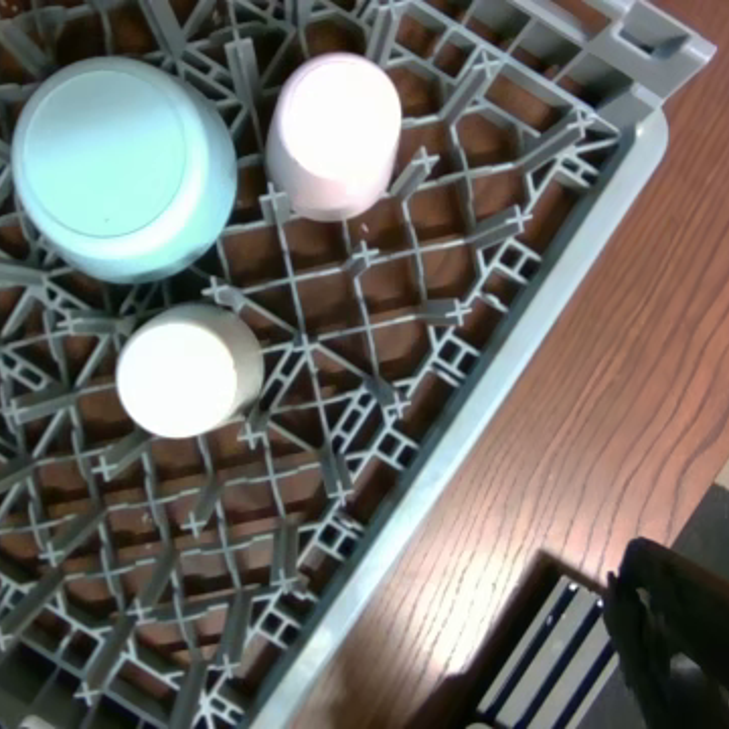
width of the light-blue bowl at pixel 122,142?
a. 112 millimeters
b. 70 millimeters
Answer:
a
